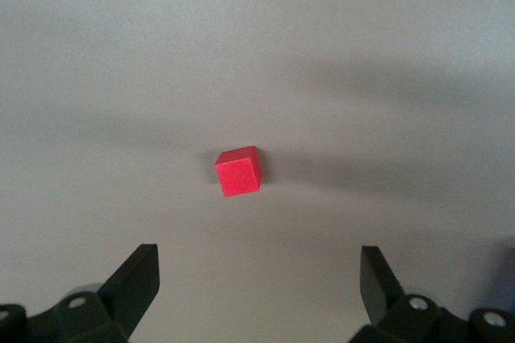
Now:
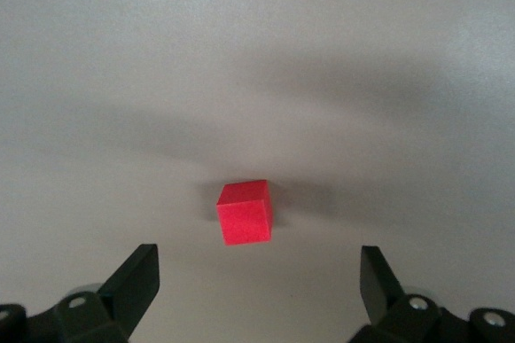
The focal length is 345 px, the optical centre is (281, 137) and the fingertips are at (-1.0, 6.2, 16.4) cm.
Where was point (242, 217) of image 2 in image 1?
[236, 173]
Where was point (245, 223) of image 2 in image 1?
[238, 177]
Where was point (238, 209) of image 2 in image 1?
[232, 167]
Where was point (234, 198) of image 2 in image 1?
[229, 159]
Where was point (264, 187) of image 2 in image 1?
[253, 151]
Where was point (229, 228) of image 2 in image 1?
[225, 182]
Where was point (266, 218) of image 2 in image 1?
[254, 172]
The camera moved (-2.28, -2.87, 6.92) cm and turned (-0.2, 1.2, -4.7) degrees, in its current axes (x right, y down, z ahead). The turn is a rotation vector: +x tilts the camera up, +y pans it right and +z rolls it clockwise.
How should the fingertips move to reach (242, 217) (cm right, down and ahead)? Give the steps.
Match in image 1: (236, 173)
Lens distortion: small
Without the rotation = (236, 173) rotated by (0.2, -1.2, 4.7) degrees = (226, 168)
Parallax in y = 168 - 217 = -49 px
Pixels from centre = 168 - 137 = 31 px
Depth = (focal length * move down - pixels from centre * move ahead) / parallax = (345 * (-2.87) - 31 * 6.92) / (-49) = (-990.15 - 214.52) / (-49) = -1204.67 / (-49) = 24.6 cm
Right of the camera = (x - centre x) * depth / focal length = (242 - 281) * 24.6 / 345 = -2.8 cm
Down from the camera = (y - centre y) * depth / focal length = (217 - 137) * 24.6 / 345 = 5.7 cm
Offset = (right, down, depth) - fingertips = (-2.8, 5.7, 24.6) - (-1.0, 6.2, 16.4) = (-1.8, -0.5, 8.2) cm
If I closed now, would that point be between the fingertips? no
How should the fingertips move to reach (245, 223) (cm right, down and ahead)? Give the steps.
Match in image 1: (238, 177)
Lens distortion: small
Without the rotation = (238, 177) rotated by (0.2, -1.2, 4.7) degrees = (228, 172)
Parallax in y = 172 - 223 = -51 px
Pixels from centre = 172 - 137 = 35 px
Depth = (focal length * move down - pixels from centre * move ahead) / parallax = (345 * (-2.87) - 35 * 6.92) / (-51) = (-990.15 - 242.2) / (-51) = -1232.35 / (-51) = 24.2 cm
Right of the camera = (x - centre x) * depth / focal length = (245 - 281) * 24.2 / 345 = -2.5 cm
Down from the camera = (y - centre y) * depth / focal length = (223 - 137) * 24.2 / 345 = 6.0 cm
Offset = (right, down, depth) - fingertips = (-2.5, 6.0, 24.2) - (-1.0, 6.2, 16.4) = (-1.5, -0.2, 7.8) cm
If I closed now, would that point be between the fingertips? no
